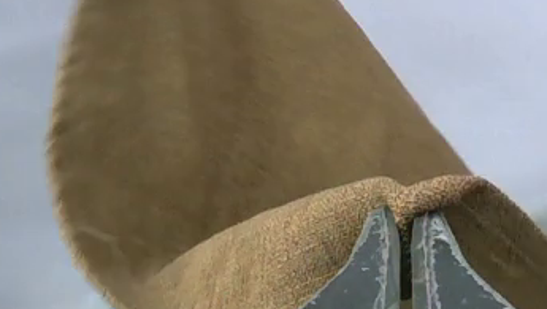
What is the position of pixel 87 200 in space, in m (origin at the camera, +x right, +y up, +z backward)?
(-0.064, -0.016, -0.262)

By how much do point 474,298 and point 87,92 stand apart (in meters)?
0.205

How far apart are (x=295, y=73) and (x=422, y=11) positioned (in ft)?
1.924

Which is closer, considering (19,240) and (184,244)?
(184,244)

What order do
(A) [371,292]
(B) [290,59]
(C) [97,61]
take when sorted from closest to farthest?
1. (A) [371,292]
2. (B) [290,59]
3. (C) [97,61]

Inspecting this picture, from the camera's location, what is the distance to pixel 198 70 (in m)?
0.263

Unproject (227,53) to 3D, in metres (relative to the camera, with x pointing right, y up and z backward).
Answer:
(-0.016, 0.037, -0.261)

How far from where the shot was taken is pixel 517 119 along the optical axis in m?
0.862

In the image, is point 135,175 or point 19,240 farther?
point 19,240

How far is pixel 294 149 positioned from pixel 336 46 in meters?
0.040

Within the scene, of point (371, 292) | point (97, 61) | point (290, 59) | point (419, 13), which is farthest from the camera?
point (419, 13)

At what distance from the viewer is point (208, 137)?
256 mm

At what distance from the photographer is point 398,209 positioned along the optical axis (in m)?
0.136

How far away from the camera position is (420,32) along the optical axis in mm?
800

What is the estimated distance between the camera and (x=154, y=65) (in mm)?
267

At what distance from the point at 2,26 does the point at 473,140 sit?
54.6 centimetres

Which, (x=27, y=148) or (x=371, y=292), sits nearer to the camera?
(x=371, y=292)

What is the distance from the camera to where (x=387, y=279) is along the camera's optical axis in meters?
0.101

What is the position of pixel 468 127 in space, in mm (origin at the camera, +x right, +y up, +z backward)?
(252, 35, -858)

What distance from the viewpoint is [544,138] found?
87.9 centimetres

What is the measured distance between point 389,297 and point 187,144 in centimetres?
17.1

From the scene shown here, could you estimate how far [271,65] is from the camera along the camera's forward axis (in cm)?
25.2

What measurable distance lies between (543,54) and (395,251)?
797mm
